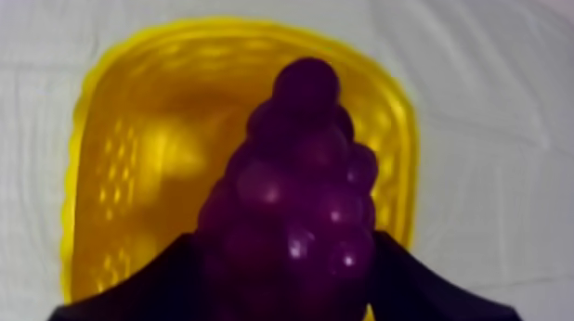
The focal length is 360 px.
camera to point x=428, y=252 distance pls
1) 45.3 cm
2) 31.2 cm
2
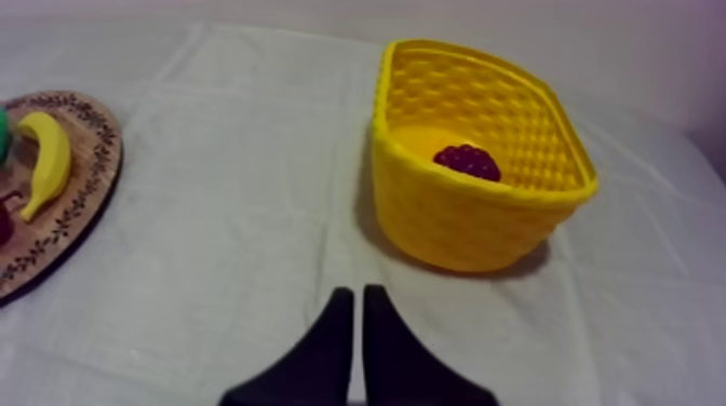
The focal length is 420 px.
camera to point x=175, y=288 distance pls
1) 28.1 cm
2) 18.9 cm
1
